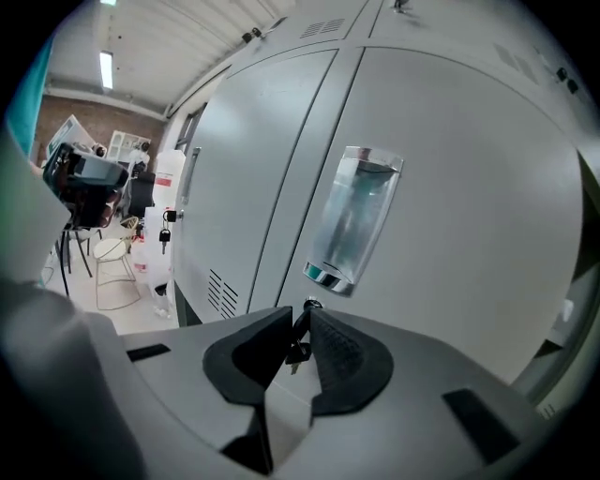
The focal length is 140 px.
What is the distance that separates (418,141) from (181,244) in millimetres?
371

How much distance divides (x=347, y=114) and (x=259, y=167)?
9.6cm

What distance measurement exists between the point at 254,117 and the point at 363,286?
0.21 metres

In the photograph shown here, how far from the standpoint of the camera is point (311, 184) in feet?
0.35

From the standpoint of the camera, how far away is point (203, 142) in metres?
0.19

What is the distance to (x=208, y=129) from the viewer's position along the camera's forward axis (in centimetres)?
18.8

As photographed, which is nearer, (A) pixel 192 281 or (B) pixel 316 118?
(B) pixel 316 118

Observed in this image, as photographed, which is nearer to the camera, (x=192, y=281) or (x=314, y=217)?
(x=314, y=217)

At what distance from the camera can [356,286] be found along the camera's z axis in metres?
0.10

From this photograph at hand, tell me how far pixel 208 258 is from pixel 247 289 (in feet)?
0.29

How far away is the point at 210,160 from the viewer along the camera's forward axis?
0.18 m

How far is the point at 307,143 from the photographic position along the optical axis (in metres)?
0.11

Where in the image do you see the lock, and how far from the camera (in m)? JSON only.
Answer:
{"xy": [312, 301], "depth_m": 0.111}

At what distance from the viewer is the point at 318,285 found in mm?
109

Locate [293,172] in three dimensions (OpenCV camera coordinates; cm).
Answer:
(-0.7, -5.7, 11.5)

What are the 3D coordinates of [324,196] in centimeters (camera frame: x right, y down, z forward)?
(1.7, -3.3, 10.4)

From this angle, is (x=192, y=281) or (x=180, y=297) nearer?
(x=192, y=281)

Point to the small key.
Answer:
[298,349]

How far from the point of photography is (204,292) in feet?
0.64

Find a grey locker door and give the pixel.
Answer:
[441,188]
